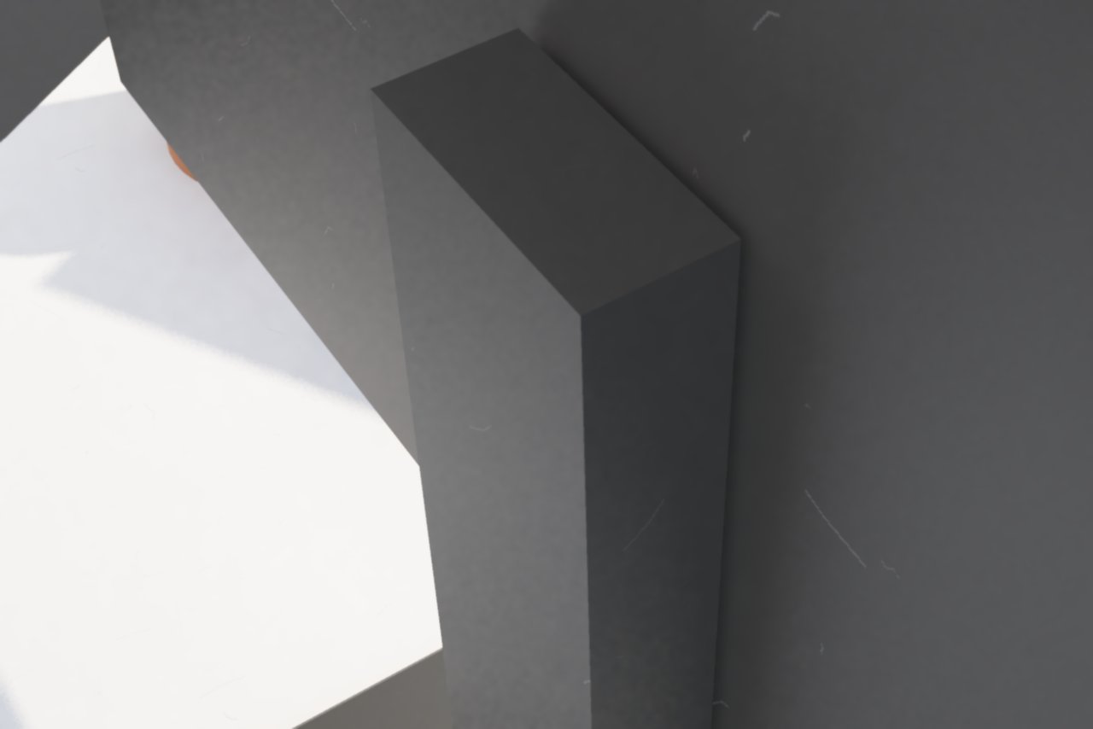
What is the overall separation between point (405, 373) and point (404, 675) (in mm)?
141

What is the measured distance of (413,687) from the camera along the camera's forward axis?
1.689 ft

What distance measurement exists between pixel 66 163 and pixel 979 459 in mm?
529

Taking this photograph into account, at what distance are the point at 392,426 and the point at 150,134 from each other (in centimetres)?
30.4

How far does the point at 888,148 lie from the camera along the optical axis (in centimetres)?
20.6

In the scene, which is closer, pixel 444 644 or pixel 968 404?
pixel 968 404

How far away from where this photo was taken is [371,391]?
1.429 ft

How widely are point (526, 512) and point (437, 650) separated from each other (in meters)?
0.248

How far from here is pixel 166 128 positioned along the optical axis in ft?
1.649

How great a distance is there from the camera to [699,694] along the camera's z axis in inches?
12.53

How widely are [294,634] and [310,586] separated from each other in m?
0.017

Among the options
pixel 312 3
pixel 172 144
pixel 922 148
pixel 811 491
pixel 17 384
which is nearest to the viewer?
pixel 922 148

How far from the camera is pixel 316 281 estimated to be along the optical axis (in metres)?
0.437

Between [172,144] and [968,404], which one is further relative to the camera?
[172,144]

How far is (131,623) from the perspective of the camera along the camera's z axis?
54.5 cm

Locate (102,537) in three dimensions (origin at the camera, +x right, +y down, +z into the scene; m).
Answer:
(-0.136, 0.053, 0.567)

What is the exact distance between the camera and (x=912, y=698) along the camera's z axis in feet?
0.849

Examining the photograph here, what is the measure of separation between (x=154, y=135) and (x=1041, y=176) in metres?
0.552

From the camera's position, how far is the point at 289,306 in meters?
0.632

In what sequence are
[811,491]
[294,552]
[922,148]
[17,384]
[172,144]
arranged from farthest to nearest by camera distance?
[17,384] > [294,552] > [172,144] > [811,491] > [922,148]

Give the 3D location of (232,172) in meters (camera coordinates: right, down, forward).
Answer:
(-0.078, -0.048, 0.462)

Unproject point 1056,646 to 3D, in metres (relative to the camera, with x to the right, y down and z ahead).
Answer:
(0.060, 0.033, 0.220)

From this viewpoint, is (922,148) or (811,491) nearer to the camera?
(922,148)
